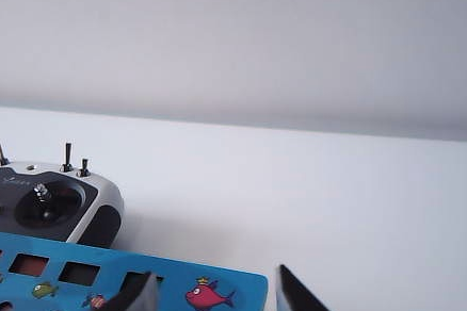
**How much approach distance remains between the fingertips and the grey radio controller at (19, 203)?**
The grey radio controller at (19, 203): 22.7 cm.

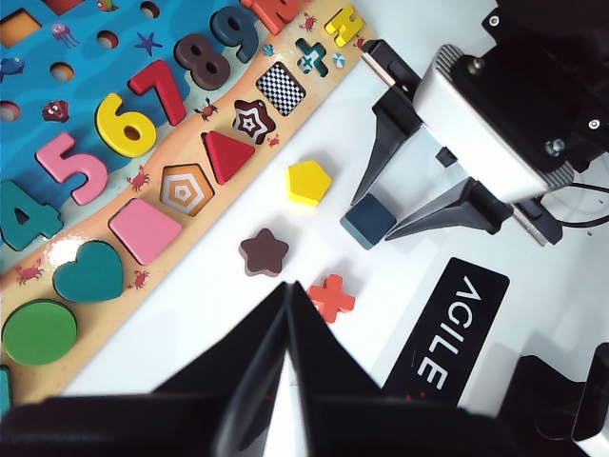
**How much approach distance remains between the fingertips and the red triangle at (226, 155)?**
The red triangle at (226, 155): 17.2 cm.

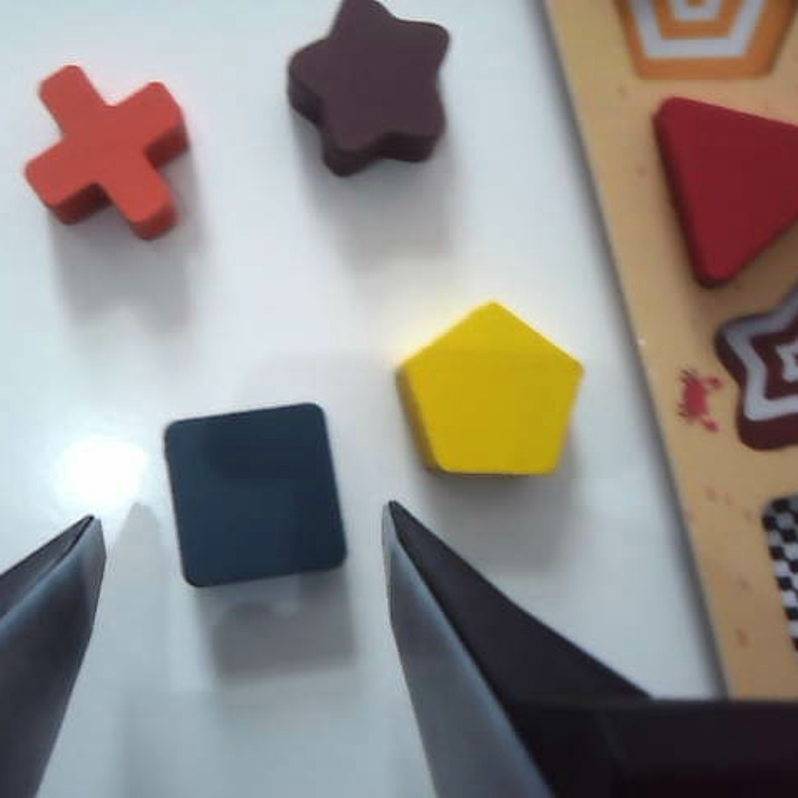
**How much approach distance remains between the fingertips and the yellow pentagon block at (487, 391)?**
The yellow pentagon block at (487, 391): 2.0 cm.

